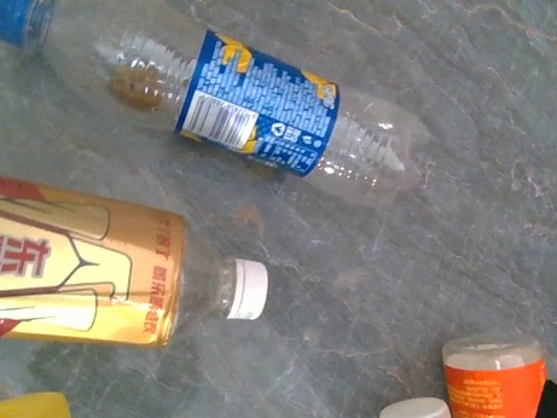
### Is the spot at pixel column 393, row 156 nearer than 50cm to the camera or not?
yes

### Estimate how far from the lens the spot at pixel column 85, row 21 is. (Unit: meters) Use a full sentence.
The spot at pixel column 85, row 21 appears at a camera distance of 0.233m.

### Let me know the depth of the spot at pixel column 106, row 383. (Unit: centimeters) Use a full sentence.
In camera coordinates, the spot at pixel column 106, row 383 has a depth of 24.2cm.

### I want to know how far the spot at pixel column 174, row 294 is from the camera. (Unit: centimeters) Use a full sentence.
The spot at pixel column 174, row 294 sits 20.1cm from the camera.

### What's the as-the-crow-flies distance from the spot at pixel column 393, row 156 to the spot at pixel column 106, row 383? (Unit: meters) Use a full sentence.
The actual distance between the spot at pixel column 393, row 156 and the spot at pixel column 106, row 383 is close to 0.195m.

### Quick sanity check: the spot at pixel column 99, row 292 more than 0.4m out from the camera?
no

